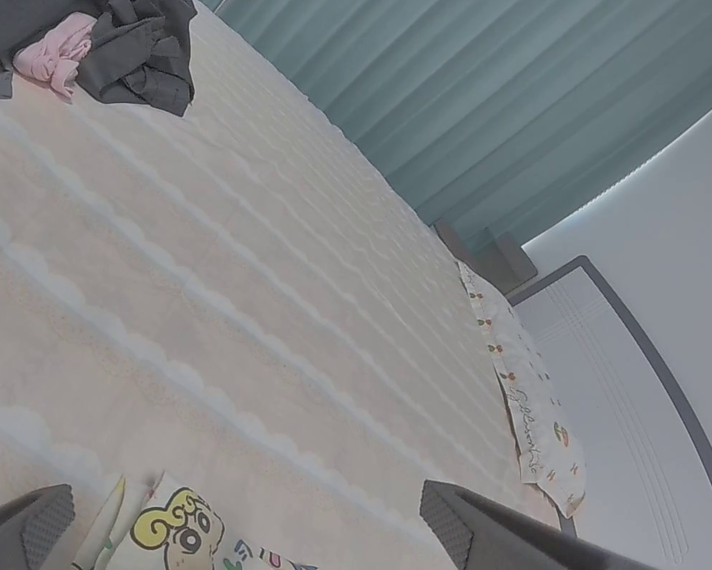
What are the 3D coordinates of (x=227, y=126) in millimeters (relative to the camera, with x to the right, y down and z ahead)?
(-166, -222, 470)

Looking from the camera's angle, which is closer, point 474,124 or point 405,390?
point 405,390

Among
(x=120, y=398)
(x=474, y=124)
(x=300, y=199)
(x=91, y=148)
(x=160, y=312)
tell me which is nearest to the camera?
(x=120, y=398)

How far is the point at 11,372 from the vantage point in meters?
0.115

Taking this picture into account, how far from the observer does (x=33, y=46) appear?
0.651 feet

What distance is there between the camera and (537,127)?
5.023 ft

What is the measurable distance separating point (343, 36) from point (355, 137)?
402mm

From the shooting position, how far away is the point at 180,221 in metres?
0.276

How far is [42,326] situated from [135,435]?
0.075m

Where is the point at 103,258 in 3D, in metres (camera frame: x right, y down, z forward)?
(-0.154, -0.019, 0.193)

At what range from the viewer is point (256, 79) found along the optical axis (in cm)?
77.6

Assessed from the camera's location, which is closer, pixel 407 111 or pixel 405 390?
pixel 405 390

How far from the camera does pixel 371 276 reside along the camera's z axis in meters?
0.571

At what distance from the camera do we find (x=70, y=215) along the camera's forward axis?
18.7 centimetres

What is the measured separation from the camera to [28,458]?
0.340 ft

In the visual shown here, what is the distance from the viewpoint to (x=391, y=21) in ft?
4.106

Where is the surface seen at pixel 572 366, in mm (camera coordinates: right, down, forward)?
(776, 267, 1263)

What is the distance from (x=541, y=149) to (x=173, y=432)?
1823mm

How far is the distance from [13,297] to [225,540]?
0.528 feet

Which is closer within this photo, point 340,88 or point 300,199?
point 300,199

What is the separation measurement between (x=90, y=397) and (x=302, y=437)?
155 millimetres

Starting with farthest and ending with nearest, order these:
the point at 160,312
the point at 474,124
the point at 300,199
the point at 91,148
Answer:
the point at 474,124
the point at 300,199
the point at 91,148
the point at 160,312

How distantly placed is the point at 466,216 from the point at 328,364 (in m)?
1.605
